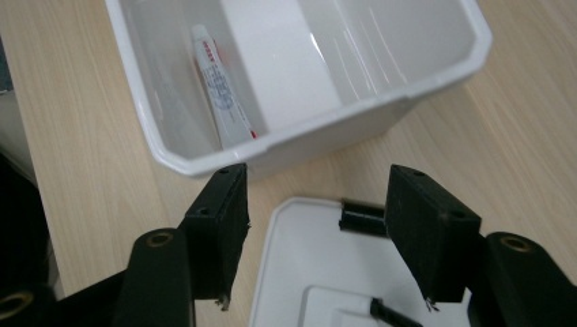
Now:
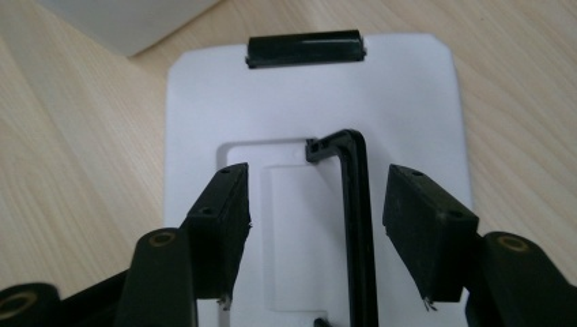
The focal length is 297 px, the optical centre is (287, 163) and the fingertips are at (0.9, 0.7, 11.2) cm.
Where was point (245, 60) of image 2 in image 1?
[338, 223]
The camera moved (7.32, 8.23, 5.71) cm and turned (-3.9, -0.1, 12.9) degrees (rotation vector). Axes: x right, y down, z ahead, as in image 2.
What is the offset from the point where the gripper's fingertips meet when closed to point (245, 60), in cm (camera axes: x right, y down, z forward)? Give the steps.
Same point in image 1: (338, 223)
Lens distortion: small
Corrected for the turn = (338, 223) rotated by (3.9, 0.1, -12.9) degrees = (348, 190)
Disparity in y = 190 - 60 = 130 px
Pixels from centre = 190 - 163 = 27 px
Depth = (focal length * move down - pixels from centre * move ahead) / disparity = (297 * 8.23 - 27 * 5.71) / 130 = (2444.31 - 154.17) / 130 = 2290.14 / 130 = 17.6 cm
Right of the camera = (x - centre x) * depth / focal length = (245 - 287) * 17.6 / 297 = -2.5 cm
Down from the camera = (y - centre y) * depth / focal length = (60 - 163) * 17.6 / 297 = -6.1 cm
From the fingertips = (right, down, depth) - fingertips = (-2.5, -6.1, 17.6) - (0.9, 0.7, 11.2) = (-3.4, -6.8, 6.4) cm
Would closing now pinch that exact spot? no
